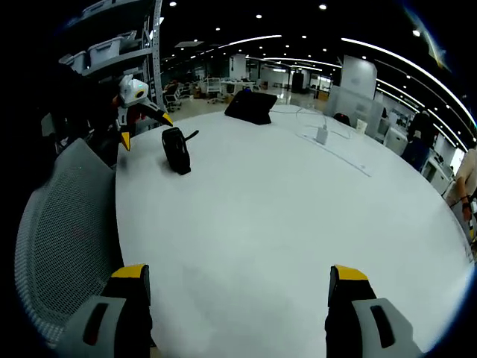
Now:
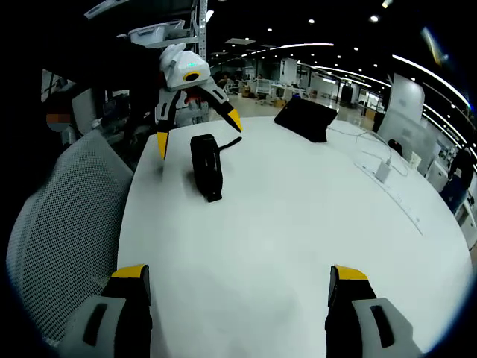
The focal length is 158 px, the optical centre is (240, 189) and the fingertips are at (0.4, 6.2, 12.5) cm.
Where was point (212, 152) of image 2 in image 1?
[180, 138]
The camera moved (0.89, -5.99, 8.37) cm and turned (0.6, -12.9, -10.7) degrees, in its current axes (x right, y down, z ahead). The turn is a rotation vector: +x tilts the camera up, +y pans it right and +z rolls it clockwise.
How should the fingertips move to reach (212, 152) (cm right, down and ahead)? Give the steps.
Same point in image 1: (180, 138)
Lens distortion: too large to triangulate
Depth ≈ 23.8 cm
Right of the camera ≈ -4.4 cm
Down from the camera ≈ -5.7 cm
From the fingertips = (right, down, depth) - fingertips = (-4.4, -5.7, 23.8) - (0.4, 6.2, 12.5) = (-4.8, -11.9, 11.3) cm
Between the fingers? no
